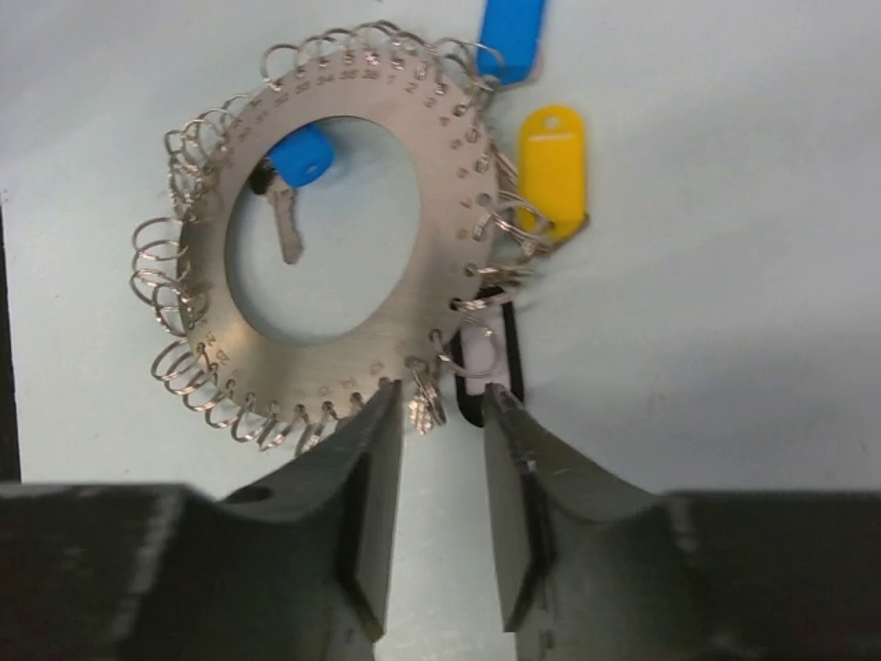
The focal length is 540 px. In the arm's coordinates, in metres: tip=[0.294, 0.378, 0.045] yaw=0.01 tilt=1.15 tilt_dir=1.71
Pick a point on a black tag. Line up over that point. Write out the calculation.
Black tag: at (483, 360)
Where the gripper would land: (466, 406)
Error right in the picture ≈ 0.006 m
Error up in the picture ≈ 0.016 m
Picture right, in the arm's axes = (cos(yaw), sin(yaw)) = (cos(0.01), sin(0.01)) = (1.000, 0.010)
Picture up, in the arm's axes = (-sin(yaw), cos(yaw)) = (-0.010, 1.000)
Move = error right × picture right + error up × picture up = 0.006 × (1.000, 0.010) + 0.016 × (-0.010, 1.000) = (0.006, 0.016) m
New position = tip + move = (0.294, 0.378) + (0.006, 0.016) = (0.300, 0.394) m
Length of the move = √(0.006² + 0.016²) = 0.017 m
Lined up before moving (within 0.02 m)? 0.017 < 0.02, so yes
